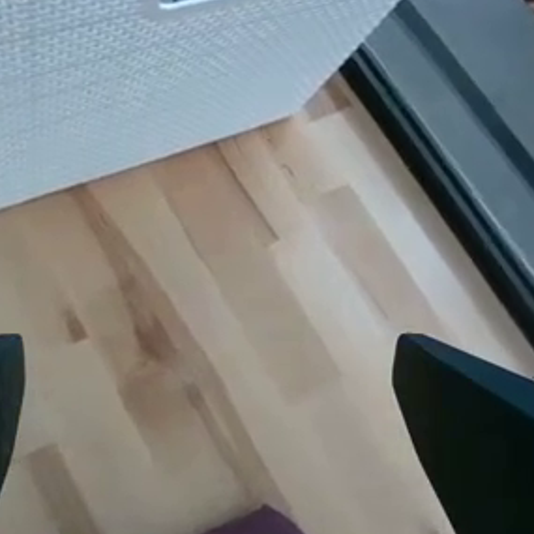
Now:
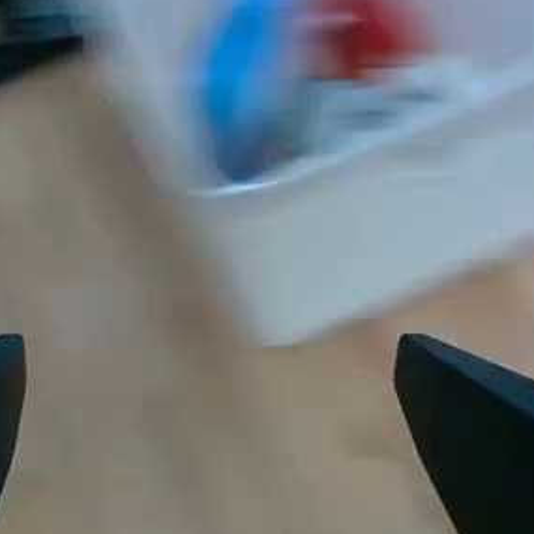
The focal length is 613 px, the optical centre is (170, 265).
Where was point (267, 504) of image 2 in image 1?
out of view
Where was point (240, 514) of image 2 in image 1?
out of view
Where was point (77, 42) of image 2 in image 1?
out of view
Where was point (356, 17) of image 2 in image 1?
out of view
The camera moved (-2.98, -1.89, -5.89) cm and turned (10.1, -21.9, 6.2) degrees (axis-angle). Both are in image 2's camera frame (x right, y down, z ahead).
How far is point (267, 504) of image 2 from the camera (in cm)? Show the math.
Match in image 1: out of view, so can't triangulate
Estimated depth: about 39.2 cm
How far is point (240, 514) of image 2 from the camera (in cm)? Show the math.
Match in image 1: out of view, so can't triangulate
Estimated depth: about 39.2 cm
